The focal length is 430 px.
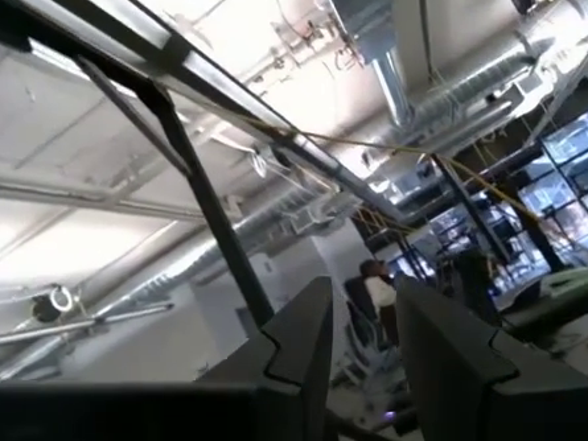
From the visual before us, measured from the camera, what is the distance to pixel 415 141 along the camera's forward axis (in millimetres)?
5386

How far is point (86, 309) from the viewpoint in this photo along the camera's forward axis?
533.4cm

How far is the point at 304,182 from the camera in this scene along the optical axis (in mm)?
5178

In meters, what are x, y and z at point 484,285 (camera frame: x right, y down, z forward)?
(0.380, 0.131, 0.825)

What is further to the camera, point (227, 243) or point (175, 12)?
point (175, 12)

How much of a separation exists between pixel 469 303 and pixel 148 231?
4541mm

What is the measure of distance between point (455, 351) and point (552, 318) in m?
1.214

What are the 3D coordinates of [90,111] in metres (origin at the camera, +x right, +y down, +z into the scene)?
(-1.341, -0.725, 2.960)

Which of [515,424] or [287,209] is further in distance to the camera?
[287,209]

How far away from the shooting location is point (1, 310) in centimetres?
454.7

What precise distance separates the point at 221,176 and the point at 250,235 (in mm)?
1166

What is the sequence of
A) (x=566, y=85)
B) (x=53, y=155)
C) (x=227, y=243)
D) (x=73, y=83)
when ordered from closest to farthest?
(x=227, y=243) < (x=73, y=83) < (x=53, y=155) < (x=566, y=85)

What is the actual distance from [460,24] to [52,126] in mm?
3505

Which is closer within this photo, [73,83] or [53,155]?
[73,83]

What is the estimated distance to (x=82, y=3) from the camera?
1.155 m

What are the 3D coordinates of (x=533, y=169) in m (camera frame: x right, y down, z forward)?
(3.149, -0.669, 5.368)

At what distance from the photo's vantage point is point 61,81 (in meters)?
2.646

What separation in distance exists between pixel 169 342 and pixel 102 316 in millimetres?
848

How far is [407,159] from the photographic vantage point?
5.536 meters

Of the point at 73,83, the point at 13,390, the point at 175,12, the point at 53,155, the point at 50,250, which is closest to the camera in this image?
the point at 13,390

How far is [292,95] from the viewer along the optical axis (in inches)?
137.15

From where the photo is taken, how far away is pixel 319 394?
76mm

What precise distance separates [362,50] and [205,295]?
397.3cm
